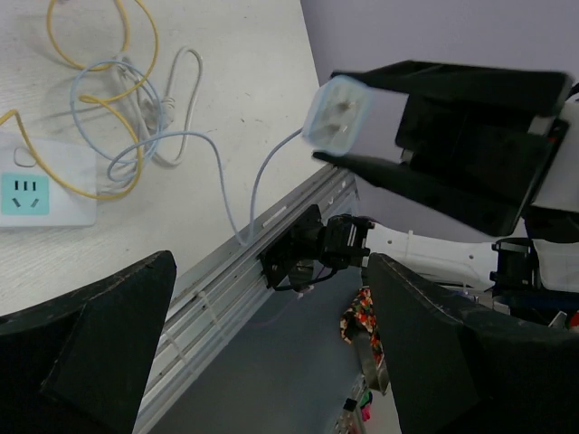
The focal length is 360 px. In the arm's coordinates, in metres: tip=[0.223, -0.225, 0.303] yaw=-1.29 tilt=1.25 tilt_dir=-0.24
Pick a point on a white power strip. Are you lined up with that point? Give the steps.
White power strip: pixel (33, 201)
Going straight down, the gripper lands at: (11, 253)
Error right in the image ≈ 0.002 m
Error up in the image ≈ 0.044 m
Image right, in the arm's axes = (cos(yaw), sin(yaw)) = (cos(-1.29), sin(-1.29)) = (0.277, -0.961)
Image up, in the arm's axes = (-sin(yaw), cos(yaw)) = (0.961, 0.277)
Move = error right · image right + error up · image up = 0.002 · (0.277, -0.961) + 0.044 · (0.961, 0.277) = (0.043, 0.010) m
Target = tip + move = (0.223, -0.225) + (0.043, 0.010) = (0.266, -0.215) m
Distance to move = √(0.043² + 0.010²) = 0.044 m
Lined up (within 0.02 m)? 0.044 ≥ 0.02, so no
